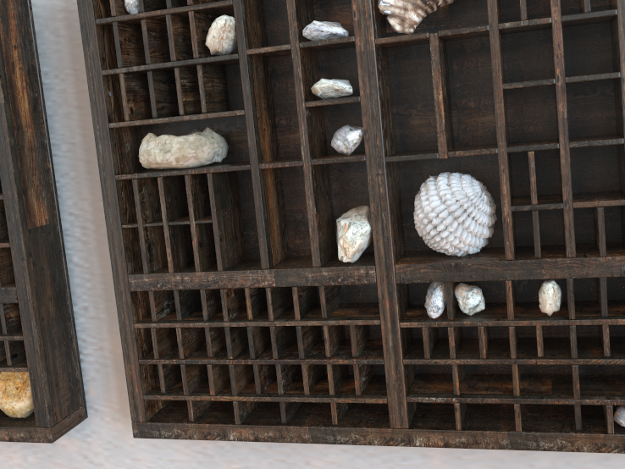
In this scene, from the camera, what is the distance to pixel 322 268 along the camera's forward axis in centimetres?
58

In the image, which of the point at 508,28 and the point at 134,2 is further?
the point at 134,2

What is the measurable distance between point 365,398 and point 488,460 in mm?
126

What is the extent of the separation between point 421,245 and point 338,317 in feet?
0.29

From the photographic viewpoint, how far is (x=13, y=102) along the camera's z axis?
65cm

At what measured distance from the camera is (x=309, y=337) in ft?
2.02

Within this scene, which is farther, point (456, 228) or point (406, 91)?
point (406, 91)

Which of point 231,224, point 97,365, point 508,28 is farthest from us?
point 97,365

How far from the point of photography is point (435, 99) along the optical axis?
53cm

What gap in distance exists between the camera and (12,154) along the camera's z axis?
64 cm

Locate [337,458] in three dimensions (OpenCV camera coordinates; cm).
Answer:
(2, 20, 67)

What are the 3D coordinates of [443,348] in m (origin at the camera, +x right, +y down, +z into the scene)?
(0.10, 0.09, 0.59)

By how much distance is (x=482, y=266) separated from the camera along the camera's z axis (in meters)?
0.55

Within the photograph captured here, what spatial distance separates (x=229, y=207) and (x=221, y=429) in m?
0.18

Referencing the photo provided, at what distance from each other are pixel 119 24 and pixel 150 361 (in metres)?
0.28

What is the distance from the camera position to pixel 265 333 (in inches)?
25.0

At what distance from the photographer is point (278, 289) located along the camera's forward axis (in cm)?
61

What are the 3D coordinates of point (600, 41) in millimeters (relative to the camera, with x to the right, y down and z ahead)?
(212, -141, 541)

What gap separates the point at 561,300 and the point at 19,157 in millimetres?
463

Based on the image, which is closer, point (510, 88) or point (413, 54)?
point (510, 88)

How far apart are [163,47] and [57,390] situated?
1.06 feet

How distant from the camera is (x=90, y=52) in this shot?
605 millimetres

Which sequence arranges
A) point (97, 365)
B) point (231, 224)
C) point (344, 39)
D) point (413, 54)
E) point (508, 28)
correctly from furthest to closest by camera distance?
point (97, 365)
point (231, 224)
point (413, 54)
point (344, 39)
point (508, 28)
